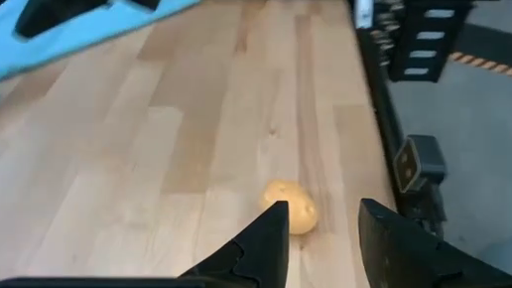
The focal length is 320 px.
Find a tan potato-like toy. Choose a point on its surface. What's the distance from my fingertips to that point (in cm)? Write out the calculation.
Where the fingertips would meet: at (317, 218), depth ≈ 11.0 cm
Tan potato-like toy: at (283, 190), depth ≈ 29.0 cm
Forward = object depth - fingertip depth = 29.0 - 11.0 = 18.0 cm
Right of the fingertips ≈ -1.4 cm
Down from the fingertips ≈ 0.6 cm
Total distance = √(forward² + right² + down²) = √(18.0² + (-1.4)² + 0.6²) = 18.1 cm
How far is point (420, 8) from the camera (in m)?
0.602
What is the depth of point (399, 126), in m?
0.394
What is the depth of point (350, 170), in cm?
35.3
